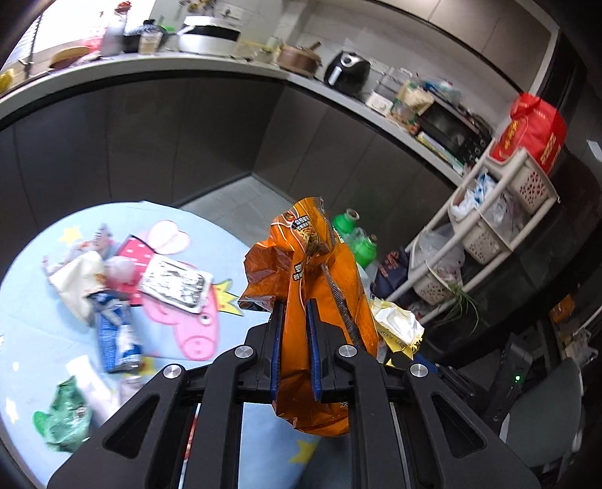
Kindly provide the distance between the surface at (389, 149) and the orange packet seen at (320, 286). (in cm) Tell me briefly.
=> Estimated: 119.9cm.
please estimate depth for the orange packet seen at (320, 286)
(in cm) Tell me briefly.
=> Roughly 11.2cm from the viewpoint.
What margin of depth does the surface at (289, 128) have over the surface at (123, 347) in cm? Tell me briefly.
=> by 109.0cm
